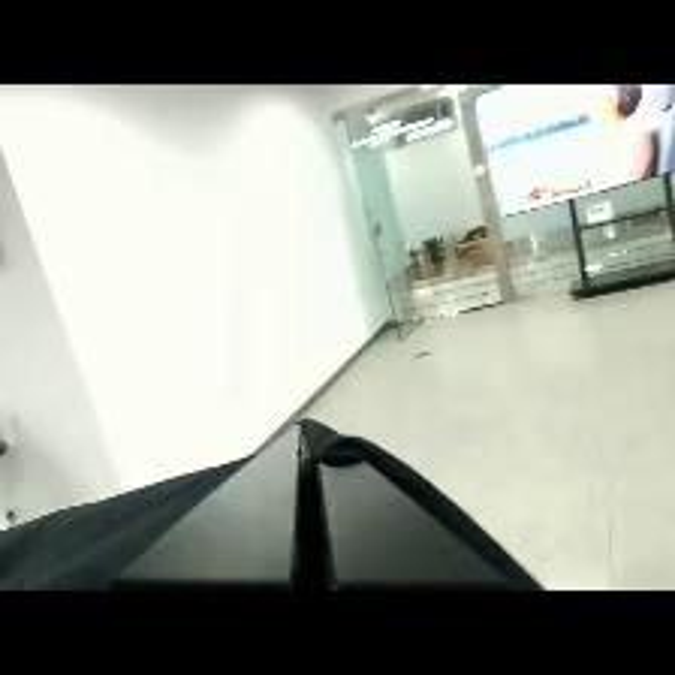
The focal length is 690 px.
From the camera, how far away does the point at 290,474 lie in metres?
0.137

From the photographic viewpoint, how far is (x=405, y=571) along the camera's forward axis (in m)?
0.099

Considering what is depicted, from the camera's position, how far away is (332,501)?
12.4 centimetres

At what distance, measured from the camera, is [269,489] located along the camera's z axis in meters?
0.128

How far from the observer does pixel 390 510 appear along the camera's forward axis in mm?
118

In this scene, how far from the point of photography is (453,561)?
9.9 centimetres

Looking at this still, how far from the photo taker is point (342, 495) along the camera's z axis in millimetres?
127

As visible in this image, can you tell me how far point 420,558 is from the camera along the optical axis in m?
0.102
